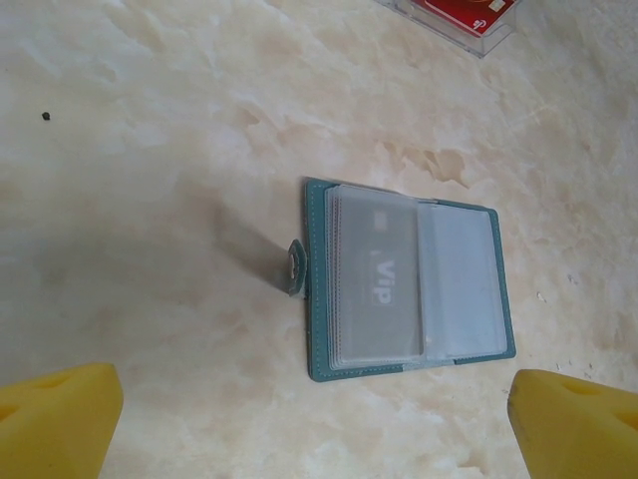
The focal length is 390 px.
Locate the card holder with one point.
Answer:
[409, 284]

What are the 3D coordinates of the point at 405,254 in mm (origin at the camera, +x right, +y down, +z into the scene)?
(53, 7, 226)

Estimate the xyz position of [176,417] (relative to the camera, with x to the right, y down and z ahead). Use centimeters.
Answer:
(-5.5, 7.1, 16.0)

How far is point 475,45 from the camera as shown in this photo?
324 mm

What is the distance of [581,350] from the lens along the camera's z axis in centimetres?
31.5

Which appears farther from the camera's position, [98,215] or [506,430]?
[506,430]

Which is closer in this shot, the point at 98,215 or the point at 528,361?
the point at 98,215

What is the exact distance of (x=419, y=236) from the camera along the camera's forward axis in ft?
0.769

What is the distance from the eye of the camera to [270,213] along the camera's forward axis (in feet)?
0.656

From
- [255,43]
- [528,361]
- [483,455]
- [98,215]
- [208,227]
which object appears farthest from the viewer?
[528,361]

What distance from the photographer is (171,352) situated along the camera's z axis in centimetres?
16.4

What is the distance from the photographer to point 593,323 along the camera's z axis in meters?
0.331

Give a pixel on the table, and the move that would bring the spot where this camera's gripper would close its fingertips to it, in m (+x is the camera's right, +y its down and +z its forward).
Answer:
[150, 200], offset (-0.072, -0.053, 0.078)

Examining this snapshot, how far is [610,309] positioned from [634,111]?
28.1 centimetres

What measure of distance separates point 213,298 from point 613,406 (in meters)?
0.145

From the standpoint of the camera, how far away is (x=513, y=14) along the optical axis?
0.370 meters

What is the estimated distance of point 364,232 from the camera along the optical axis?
0.703 ft

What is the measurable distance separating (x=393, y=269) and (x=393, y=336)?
3.6 cm

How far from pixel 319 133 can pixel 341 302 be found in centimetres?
9.8
